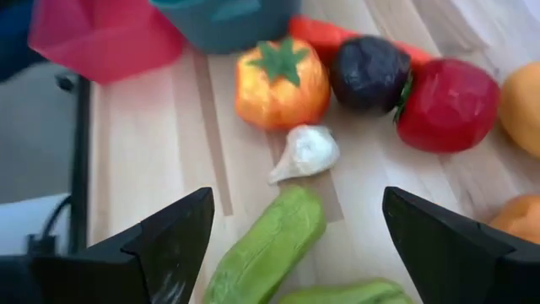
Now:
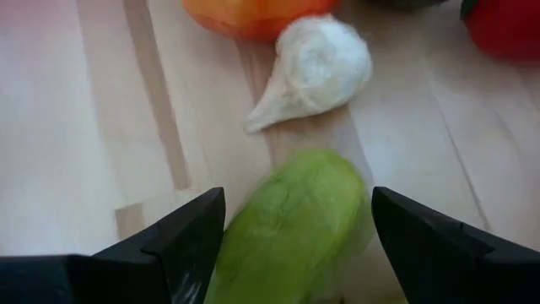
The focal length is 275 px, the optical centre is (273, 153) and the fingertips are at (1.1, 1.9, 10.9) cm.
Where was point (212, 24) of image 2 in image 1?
[253, 124]
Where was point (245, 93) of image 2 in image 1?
[269, 161]
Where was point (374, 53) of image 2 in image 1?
[343, 144]
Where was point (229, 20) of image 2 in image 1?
[261, 123]
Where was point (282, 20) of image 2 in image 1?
[290, 125]
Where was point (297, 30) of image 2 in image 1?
[296, 132]
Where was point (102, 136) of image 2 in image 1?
[183, 181]
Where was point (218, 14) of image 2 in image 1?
[256, 120]
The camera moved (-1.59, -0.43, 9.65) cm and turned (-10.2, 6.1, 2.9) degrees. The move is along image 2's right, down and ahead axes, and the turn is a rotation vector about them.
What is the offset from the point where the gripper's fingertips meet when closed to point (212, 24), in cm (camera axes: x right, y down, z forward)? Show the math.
In image 1: (253, 124)
Lens distortion: small
With the camera's turn undone = (253, 124) rotated by (10.2, -6.1, -2.9) degrees = (219, 74)
Parallax in y = 74 − 24 = 50 px
Pixels from centre = 74 − 153 = -79 px
Depth = (focal length × move down − pixels from centre × move ahead) ÷ parallax = (275 × (-0.43) − (-79) × 9.65) ÷ 50 = (-118.25 − (-762.35)) ÷ 50 = 644.1 ÷ 50 = 12.9 cm
Right of the camera = (x − centre x) × depth ÷ focal length = (212 − 273) × 12.9 ÷ 275 = -2.9 cm
Down from the camera = (y − centre y) × depth ÷ focal length = (24 − 153) × 12.9 ÷ 275 = -6.1 cm
Offset = (right, down, depth) − fingertips = (-2.9, -6.1, 12.9) − (1.1, 1.9, 10.9) = (-4.0, -8.0, 2.0) cm
Would the fingertips close on that exact spot? no
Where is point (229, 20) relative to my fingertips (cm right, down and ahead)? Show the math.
In image 1: (261, 123)
Lens distortion: small
With the camera's turn undone = (261, 123) rotated by (10.2, -6.1, -2.9) degrees = (228, 73)
Parallax in y = 73 − 20 = 53 px
Pixels from centre = 73 − 153 = -80 px
Depth = (focal length × move down − pixels from centre × move ahead) ÷ parallax = (275 × (-0.43) − (-80) × 9.65) ÷ 53 = (-118.25 − (-772)) ÷ 53 = 653.75 ÷ 53 = 12.3 cm
Right of the camera = (x − centre x) × depth ÷ focal length = (229 − 273) × 12.3 ÷ 275 = -2.0 cm
Down from the camera = (y − centre y) × depth ÷ focal length = (20 − 153) × 12.3 ÷ 275 = -5.9 cm
Offset = (right, down, depth) − fingertips = (-2.0, -5.9, 12.3) − (1.1, 1.9, 10.9) = (-3.1, -7.8, 1.4) cm
Would the fingertips close on that exact spot? no
